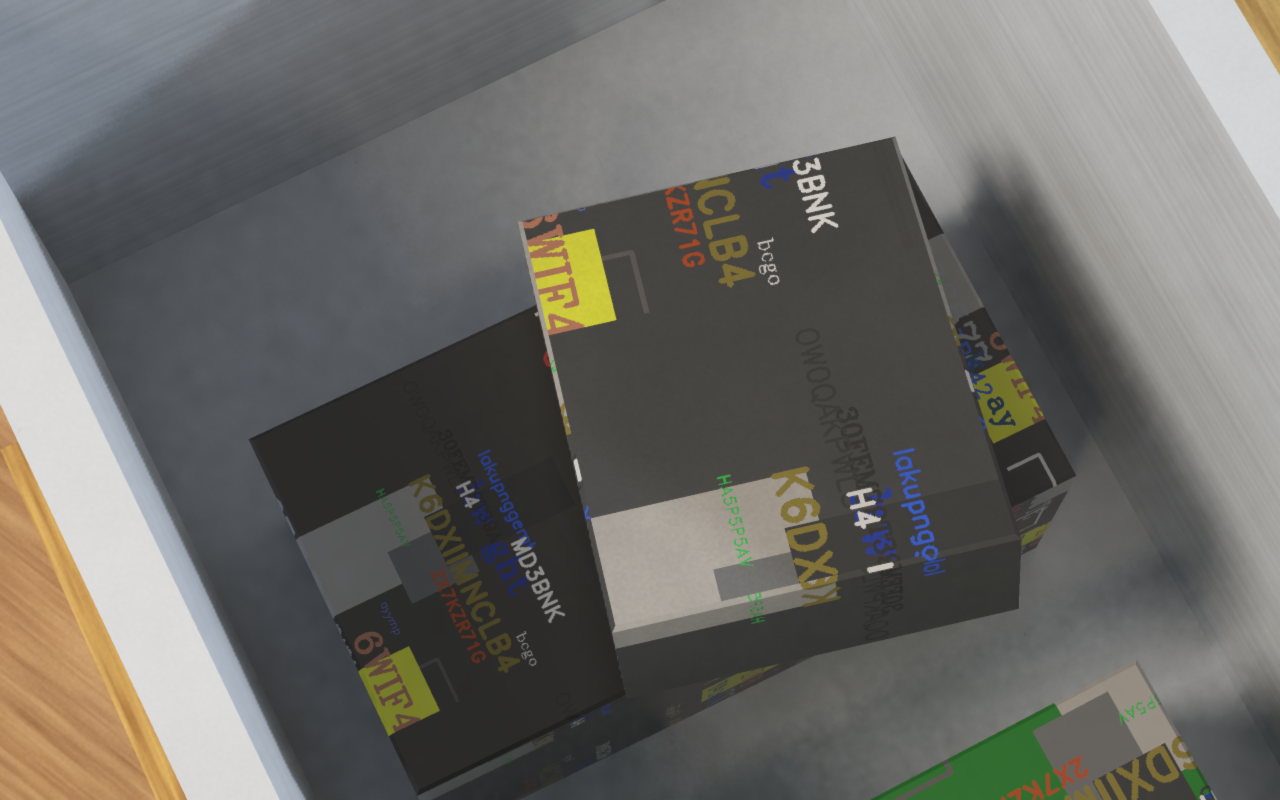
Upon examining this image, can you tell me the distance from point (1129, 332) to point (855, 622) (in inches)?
3.49

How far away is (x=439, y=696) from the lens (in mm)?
560

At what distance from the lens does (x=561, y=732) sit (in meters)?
0.566

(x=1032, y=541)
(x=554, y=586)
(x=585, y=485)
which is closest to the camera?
(x=585, y=485)

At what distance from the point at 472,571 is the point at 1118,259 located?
13.2 centimetres

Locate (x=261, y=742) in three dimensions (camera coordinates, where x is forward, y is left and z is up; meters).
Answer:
(0.486, 0.060, -0.054)

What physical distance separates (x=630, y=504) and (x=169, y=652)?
0.099 meters

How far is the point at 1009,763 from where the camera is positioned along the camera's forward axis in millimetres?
547

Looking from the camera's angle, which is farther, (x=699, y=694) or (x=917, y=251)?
(x=699, y=694)

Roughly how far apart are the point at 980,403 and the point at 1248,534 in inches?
2.16

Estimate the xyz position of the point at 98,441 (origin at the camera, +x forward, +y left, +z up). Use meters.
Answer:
(0.464, 0.082, -0.006)

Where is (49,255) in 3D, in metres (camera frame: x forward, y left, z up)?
(0.623, 0.120, 0.029)

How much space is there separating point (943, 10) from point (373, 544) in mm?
151

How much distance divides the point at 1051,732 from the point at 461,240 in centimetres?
17.7

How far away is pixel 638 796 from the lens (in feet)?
2.025

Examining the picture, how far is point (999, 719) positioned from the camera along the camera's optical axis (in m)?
0.621

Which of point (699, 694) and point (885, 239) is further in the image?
point (699, 694)

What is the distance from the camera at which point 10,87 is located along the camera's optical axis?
0.548 metres

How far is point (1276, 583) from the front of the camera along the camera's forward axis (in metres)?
0.563

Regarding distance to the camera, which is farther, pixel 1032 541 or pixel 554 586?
pixel 1032 541

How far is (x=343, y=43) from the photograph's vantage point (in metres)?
0.601

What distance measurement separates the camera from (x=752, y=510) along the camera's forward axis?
20.58 inches

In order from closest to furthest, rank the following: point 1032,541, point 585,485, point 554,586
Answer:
point 585,485 → point 554,586 → point 1032,541
